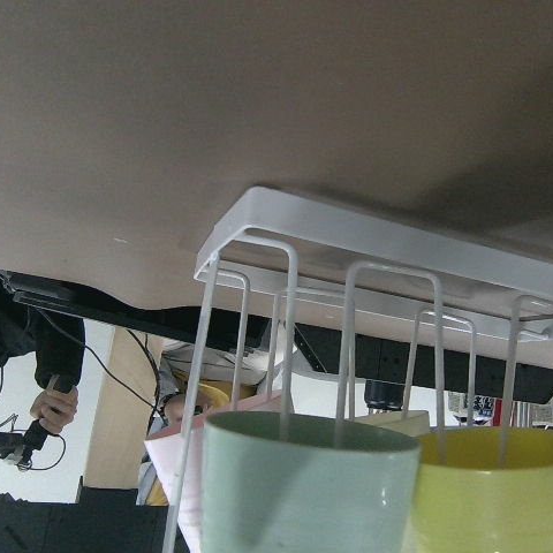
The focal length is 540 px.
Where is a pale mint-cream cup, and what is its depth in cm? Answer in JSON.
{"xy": [302, 494], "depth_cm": 15.1}
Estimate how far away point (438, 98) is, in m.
0.12
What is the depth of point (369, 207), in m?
0.19
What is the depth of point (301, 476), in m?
0.15
